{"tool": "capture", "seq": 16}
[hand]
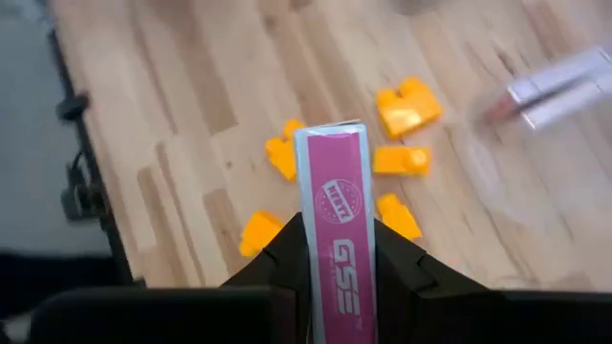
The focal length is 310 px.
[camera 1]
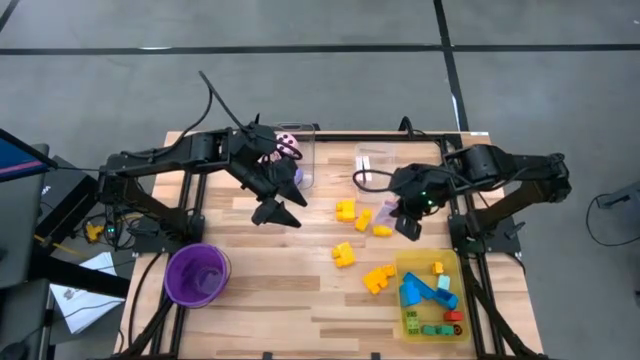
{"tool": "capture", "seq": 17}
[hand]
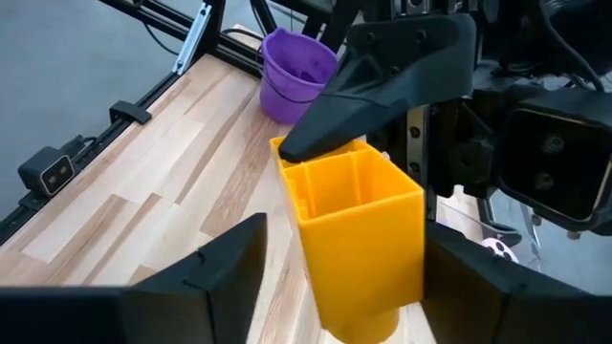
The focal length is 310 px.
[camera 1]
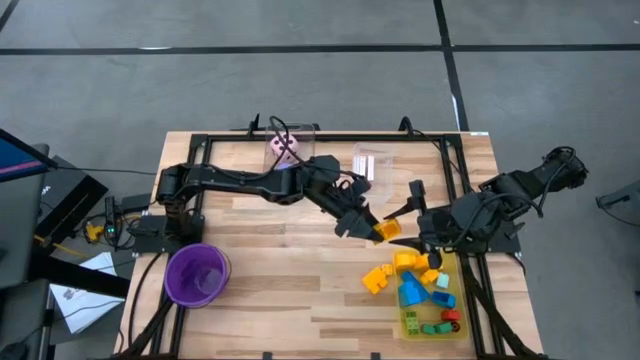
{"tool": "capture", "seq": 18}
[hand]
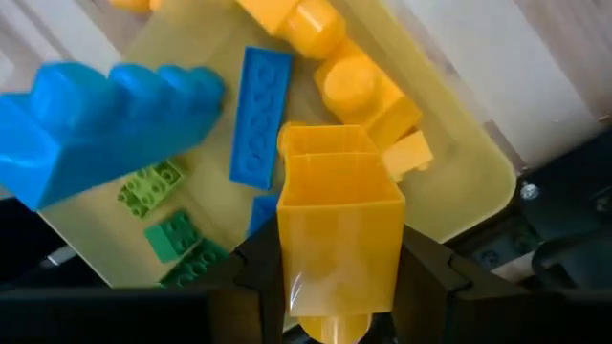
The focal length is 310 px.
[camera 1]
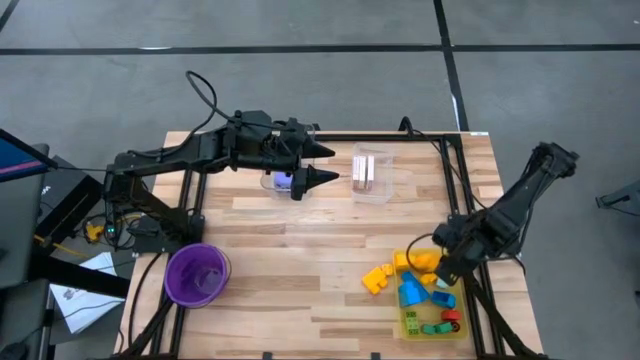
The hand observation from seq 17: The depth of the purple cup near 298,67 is 67 centimeters.
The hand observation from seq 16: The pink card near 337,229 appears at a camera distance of 8 centimeters.
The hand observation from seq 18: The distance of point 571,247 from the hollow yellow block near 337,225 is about 18 centimeters.
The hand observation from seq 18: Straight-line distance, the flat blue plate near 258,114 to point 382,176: 14 centimeters.
